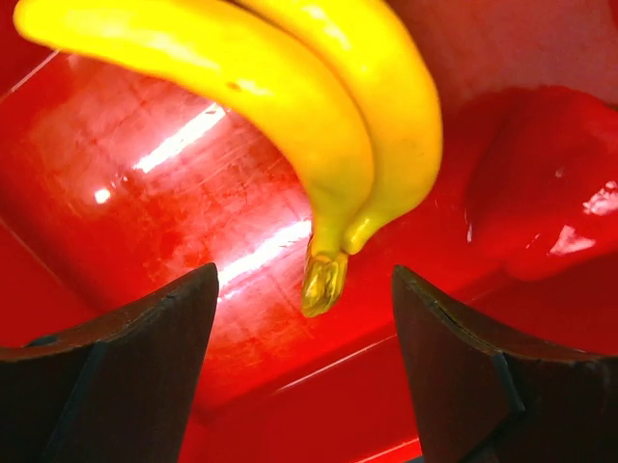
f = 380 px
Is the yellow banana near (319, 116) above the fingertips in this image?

Yes

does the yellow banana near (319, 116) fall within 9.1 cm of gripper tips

Yes

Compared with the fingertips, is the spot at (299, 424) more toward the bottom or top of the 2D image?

Bottom

